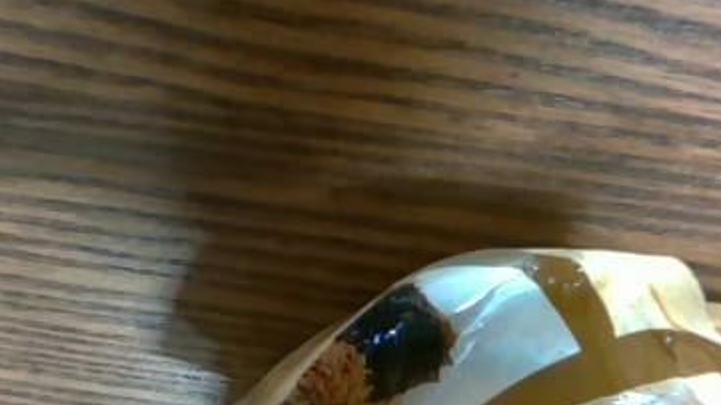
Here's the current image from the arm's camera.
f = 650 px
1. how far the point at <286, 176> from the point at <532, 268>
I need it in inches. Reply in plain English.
Estimated: 1.4 in.
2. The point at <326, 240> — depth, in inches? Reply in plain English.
Approximately 3.5 in.
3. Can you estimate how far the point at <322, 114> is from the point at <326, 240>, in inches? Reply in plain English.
My estimate is 0.7 in.
